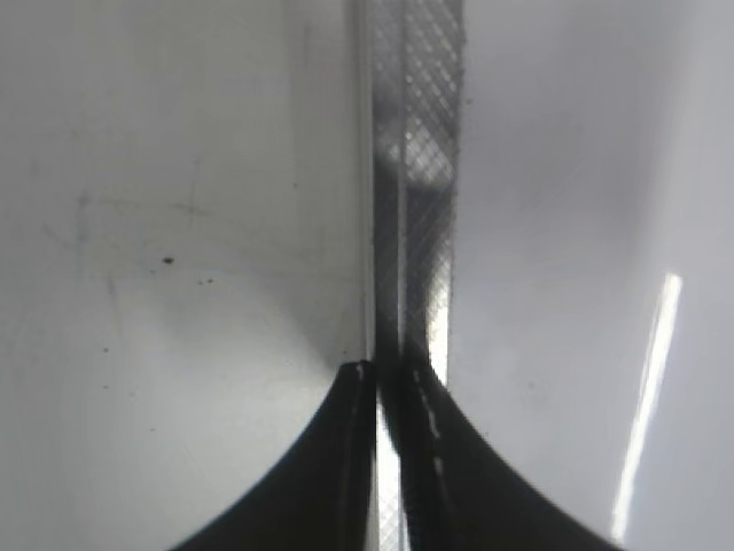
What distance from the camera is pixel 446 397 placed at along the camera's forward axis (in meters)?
0.10

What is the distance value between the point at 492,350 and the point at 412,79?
0.205 ft

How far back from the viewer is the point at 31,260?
11.0 cm

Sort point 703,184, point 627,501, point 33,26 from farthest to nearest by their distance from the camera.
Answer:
point 627,501, point 703,184, point 33,26

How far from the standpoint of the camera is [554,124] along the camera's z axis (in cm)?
11.1

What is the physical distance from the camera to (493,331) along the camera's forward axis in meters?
0.13

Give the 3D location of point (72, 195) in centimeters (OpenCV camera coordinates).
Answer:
(-5.5, -1.1, 10.7)

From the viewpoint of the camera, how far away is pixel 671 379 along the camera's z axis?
5.44 inches

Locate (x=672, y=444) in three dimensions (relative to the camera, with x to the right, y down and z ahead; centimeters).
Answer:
(7.9, 4.8, 14.7)

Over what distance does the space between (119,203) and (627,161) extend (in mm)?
101

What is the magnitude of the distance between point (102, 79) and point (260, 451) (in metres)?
0.09

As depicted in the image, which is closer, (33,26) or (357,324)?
(33,26)

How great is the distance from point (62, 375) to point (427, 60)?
98 mm

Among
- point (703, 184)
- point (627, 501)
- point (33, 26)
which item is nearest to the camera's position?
point (33, 26)

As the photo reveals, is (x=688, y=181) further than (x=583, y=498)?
No

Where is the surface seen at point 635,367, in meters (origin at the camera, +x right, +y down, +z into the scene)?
(0.064, 0.026, 0.135)

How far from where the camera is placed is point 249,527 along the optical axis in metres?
0.07

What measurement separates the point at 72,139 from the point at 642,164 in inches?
4.35

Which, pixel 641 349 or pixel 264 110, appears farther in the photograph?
pixel 641 349

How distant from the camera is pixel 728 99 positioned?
0.11 meters

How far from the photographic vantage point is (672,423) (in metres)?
0.14

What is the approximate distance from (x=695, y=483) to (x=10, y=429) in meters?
0.17

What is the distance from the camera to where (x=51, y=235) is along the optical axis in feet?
0.36
